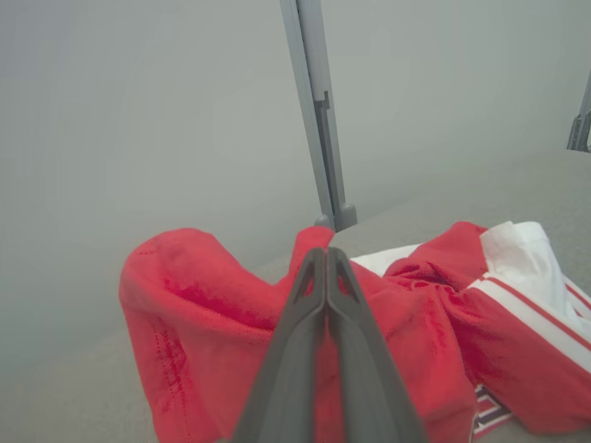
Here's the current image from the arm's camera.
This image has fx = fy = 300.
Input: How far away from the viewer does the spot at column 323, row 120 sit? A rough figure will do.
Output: 0.63 metres
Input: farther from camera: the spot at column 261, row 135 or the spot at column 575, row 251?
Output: the spot at column 261, row 135
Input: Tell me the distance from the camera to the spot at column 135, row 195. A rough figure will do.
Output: 0.54 metres
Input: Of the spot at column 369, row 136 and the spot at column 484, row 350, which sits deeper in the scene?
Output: the spot at column 369, row 136
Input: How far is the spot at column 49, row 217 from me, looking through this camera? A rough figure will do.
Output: 0.50 metres
